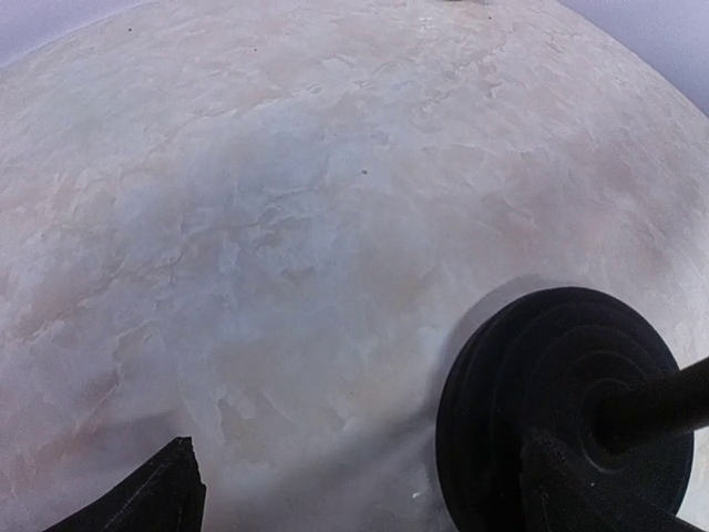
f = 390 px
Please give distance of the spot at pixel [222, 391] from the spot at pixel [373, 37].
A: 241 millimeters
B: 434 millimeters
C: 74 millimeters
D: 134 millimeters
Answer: A
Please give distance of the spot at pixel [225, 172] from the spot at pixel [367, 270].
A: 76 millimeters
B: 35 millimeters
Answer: A
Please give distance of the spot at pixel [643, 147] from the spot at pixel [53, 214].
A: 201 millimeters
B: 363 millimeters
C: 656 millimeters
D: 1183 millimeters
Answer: B
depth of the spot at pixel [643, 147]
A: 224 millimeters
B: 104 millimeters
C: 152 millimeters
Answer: A
